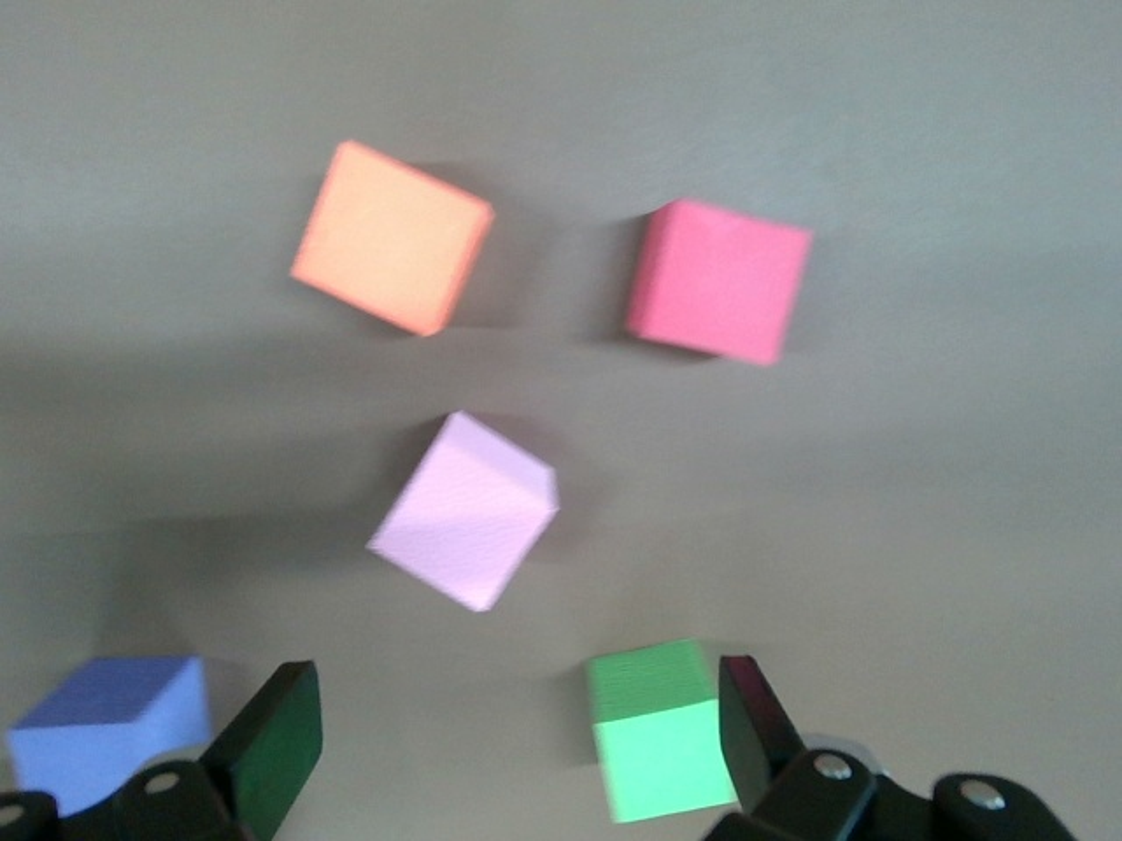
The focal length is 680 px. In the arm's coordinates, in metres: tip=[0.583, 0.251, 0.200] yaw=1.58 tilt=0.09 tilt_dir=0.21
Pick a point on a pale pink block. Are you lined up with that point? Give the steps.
Pale pink block: pixel (477, 503)
Where the gripper would land: (532, 487)
Error right in the image ≈ -0.024 m
Error up in the image ≈ -0.005 m
Image right, in the arm's axes = (cos(yaw), sin(yaw)) = (cos(1.58), sin(1.58)) = (-0.009, 1.000)
Image up, in the arm's axes = (-sin(yaw), cos(yaw)) = (-1.000, -0.009)
Move = error right × image right + error up × image up = -0.024 × (-0.009, 1.000) + (-0.005) × (-1.000, -0.009) = (0.005, -0.024) m
New position = tip + move = (0.583, 0.251) + (0.005, -0.024) = (0.588, 0.227) m
Length of the move = √(0.005² + (-0.024)²) = 0.025 m
Lined up (within 0.02 m)? 0.025 ≥ 0.02, so no
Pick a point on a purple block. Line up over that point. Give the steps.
Purple block: pixel (127, 710)
Where the gripper would land: (532, 487)
Error right in the image ≈ -0.201 m
Error up in the image ≈ -0.112 m
Image right, in the arm's axes = (cos(yaw), sin(yaw)) = (cos(1.58), sin(1.58)) = (-0.009, 1.000)
Image up, in the arm's axes = (-sin(yaw), cos(yaw)) = (-1.000, -0.009)
Move = error right × image right + error up × image up = -0.201 × (-0.009, 1.000) + (-0.112) × (-1.000, -0.009) = (0.114, -0.200) m
New position = tip + move = (0.583, 0.251) + (0.114, -0.200) = (0.697, 0.051) m
Length of the move = √(0.114² + (-0.200)²) = 0.230 m
Lined up already (within 0.02 m)? 0.230 ≥ 0.02, so no
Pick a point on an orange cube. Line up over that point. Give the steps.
Orange cube: pixel (395, 235)
Where the gripper would land: (532, 487)
Error right in the image ≈ -0.054 m
Error up in the image ≈ 0.112 m
Image right, in the arm's axes = (cos(yaw), sin(yaw)) = (cos(1.58), sin(1.58)) = (-0.009, 1.000)
Image up, in the arm's axes = (-sin(yaw), cos(yaw)) = (-1.000, -0.009)
Move = error right × image right + error up × image up = -0.054 × (-0.009, 1.000) + 0.112 × (-1.000, -0.009) = (-0.112, -0.055) m
New position = tip + move = (0.583, 0.251) + (-0.112, -0.055) = (0.471, 0.196) m
Length of the move = √((-0.112)² + (-0.055)²) = 0.125 m
Lined up already (within 0.02 m)? 0.125 ≥ 0.02, so no
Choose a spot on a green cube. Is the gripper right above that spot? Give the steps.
Green cube: pixel (653, 692)
Where the gripper would land: (532, 487)
Error right in the image ≈ 0.060 m
Error up in the image ≈ -0.115 m
Image right, in the arm's axes = (cos(yaw), sin(yaw)) = (cos(1.58), sin(1.58)) = (-0.009, 1.000)
Image up, in the arm's axes = (-sin(yaw), cos(yaw)) = (-1.000, -0.009)
Move = error right × image right + error up × image up = 0.060 × (-0.009, 1.000) + (-0.115) × (-1.000, -0.009) = (0.114, 0.061) m
New position = tip + move = (0.583, 0.251) + (0.114, 0.061) = (0.697, 0.312) m
Length of the move = √(0.114² + 0.061²) = 0.129 m
Lined up (within 0.02 m)? 0.129 ≥ 0.02, so no
